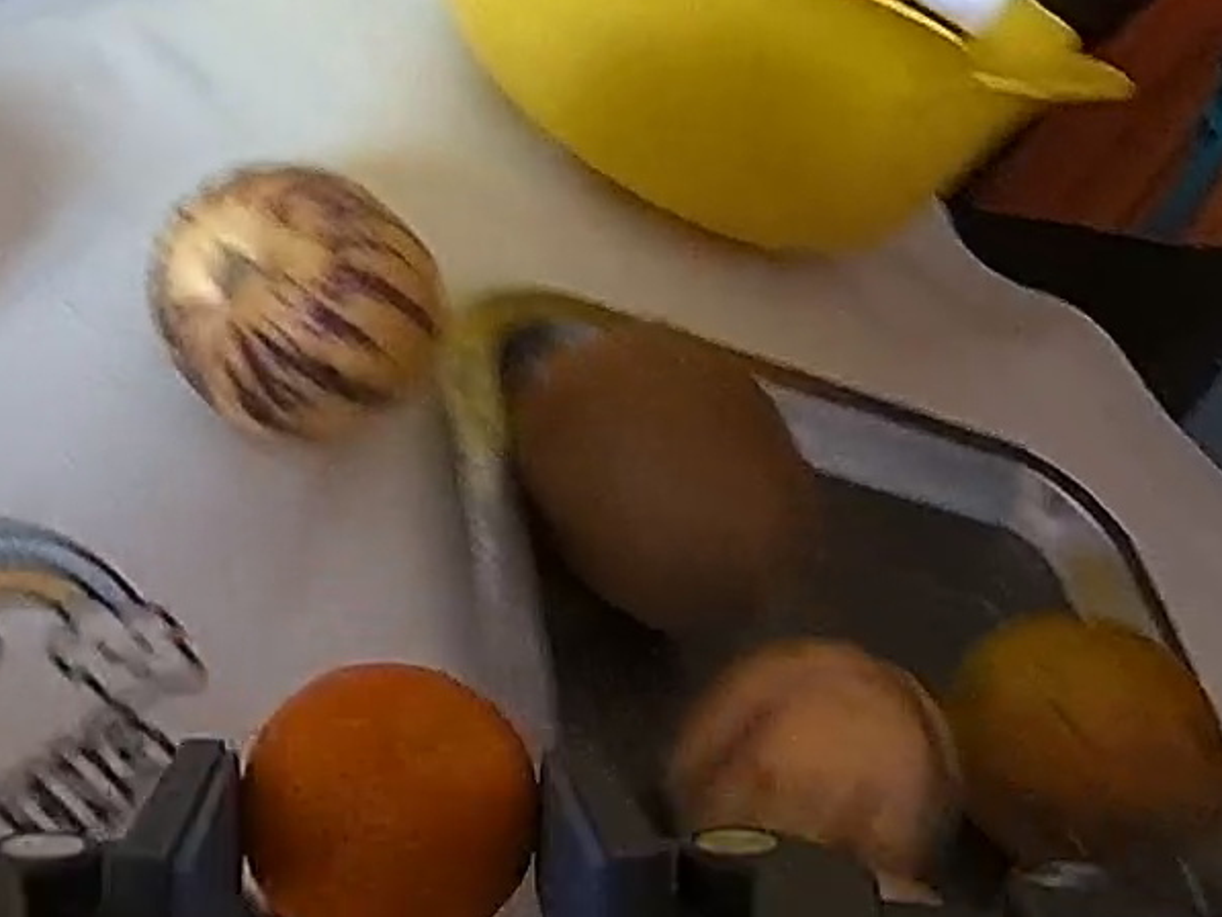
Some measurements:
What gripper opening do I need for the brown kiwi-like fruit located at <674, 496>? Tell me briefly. roughly 1.9 in
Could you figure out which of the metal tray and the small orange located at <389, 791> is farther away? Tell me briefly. The metal tray, I'd say.
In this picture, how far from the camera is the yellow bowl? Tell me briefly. About 14.7 in.
